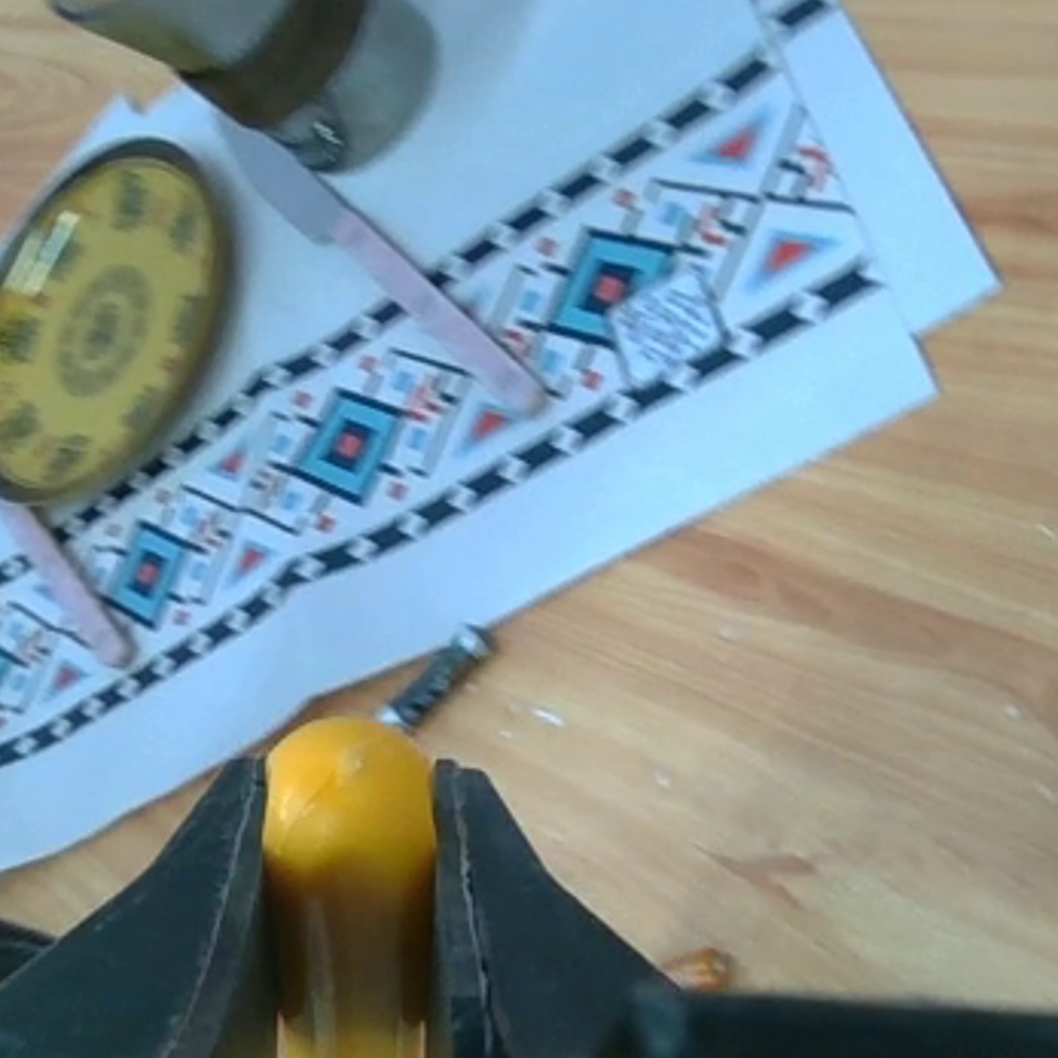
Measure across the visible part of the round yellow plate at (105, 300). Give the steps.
True span ≈ 14.7 cm
Edge pixels: (11, 498), (183, 154)
Apparent span = √((183 − 11)² + (498 − 154)²) = 385 px
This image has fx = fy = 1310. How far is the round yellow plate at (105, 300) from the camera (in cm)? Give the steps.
Distance = focal length × true span ÷ apparent span = 1310 × 14.7 ÷ 385 = 50.0 cm
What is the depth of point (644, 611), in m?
0.34
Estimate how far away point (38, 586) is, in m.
0.51
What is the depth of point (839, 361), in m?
0.32
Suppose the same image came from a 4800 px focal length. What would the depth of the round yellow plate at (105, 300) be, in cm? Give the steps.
Distance = focal length × true span ÷ apparent span = 4800 × 14.7 ÷ 385 = 183.3 cm
